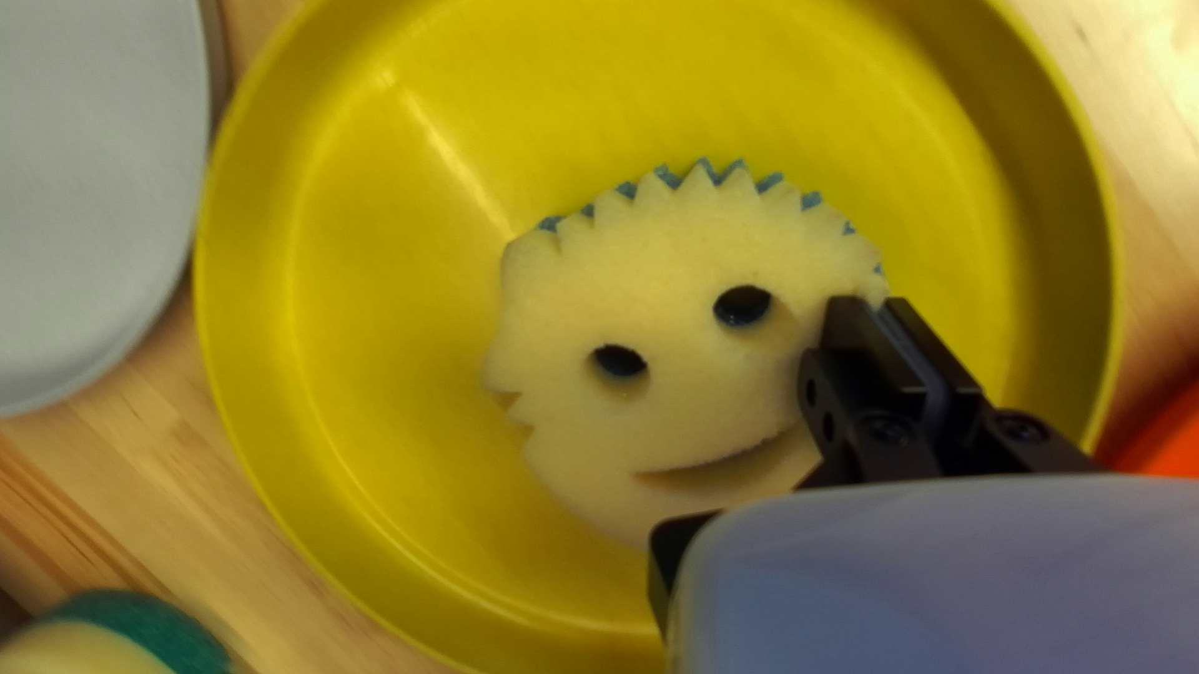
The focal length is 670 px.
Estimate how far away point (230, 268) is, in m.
0.200
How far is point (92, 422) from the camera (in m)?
0.252
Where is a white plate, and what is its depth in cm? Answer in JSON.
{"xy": [106, 99], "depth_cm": 20.6}
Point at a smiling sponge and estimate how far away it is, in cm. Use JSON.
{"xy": [672, 286], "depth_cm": 15.4}
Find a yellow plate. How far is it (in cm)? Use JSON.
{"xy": [434, 122], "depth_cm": 19.2}
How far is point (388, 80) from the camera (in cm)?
18.7
